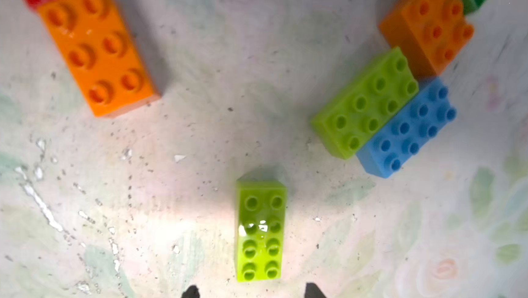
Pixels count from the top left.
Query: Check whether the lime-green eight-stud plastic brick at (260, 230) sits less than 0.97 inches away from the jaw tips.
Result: No
